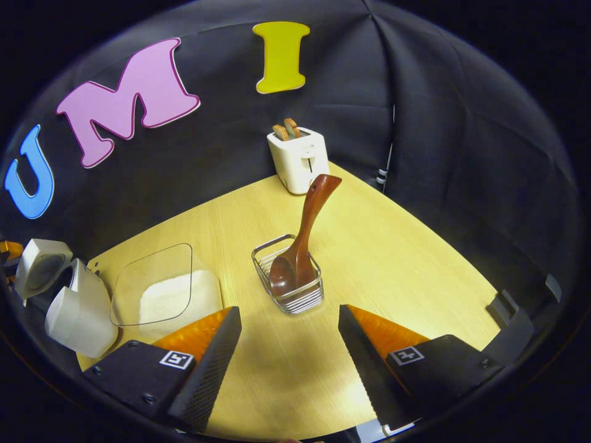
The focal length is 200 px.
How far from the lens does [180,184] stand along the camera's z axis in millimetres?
519

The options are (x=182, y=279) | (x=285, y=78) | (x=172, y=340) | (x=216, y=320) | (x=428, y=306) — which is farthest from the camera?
(x=285, y=78)

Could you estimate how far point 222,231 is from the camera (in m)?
0.48

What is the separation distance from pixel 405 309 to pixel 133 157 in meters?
0.69

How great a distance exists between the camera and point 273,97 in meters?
0.46

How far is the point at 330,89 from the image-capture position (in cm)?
48.3

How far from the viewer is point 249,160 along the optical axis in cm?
58.6

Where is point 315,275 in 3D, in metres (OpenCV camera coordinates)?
(0.026, 0.078, 0.245)

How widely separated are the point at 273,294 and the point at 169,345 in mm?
174

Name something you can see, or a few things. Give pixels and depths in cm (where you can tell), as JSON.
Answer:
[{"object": "boxy cream toaster", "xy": [298, 156], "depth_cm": 45.1}, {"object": "table", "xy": [410, 258], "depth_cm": 31.2}, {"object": "cooker", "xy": [71, 301]}, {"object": "chopstick holder", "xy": [302, 303], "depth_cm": 25.2}, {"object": "clear square container", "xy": [151, 283]}]

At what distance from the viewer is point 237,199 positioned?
592 mm

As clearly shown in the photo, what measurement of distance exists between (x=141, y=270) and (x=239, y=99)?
527 millimetres

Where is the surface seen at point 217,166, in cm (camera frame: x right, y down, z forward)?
(-23.3, -19.1, 54.4)

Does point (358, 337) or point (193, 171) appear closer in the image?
point (358, 337)

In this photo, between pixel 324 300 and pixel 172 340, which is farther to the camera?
pixel 324 300

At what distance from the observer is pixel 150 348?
0.06 metres

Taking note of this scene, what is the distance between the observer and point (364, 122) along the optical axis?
1.877 ft

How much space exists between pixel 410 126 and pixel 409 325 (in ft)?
1.99
